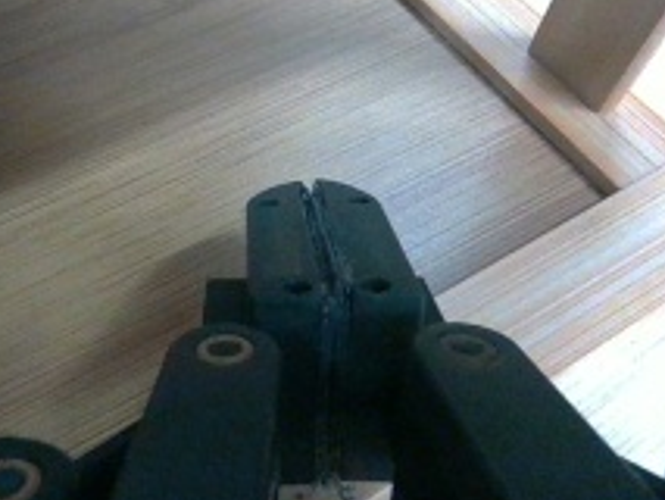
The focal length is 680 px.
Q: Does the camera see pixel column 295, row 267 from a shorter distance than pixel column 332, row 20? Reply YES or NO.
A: YES.
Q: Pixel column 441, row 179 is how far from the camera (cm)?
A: 12.9 centimeters.
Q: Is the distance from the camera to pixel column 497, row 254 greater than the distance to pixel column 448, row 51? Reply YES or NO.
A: NO.
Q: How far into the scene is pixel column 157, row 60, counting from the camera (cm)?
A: 13.7 centimeters.
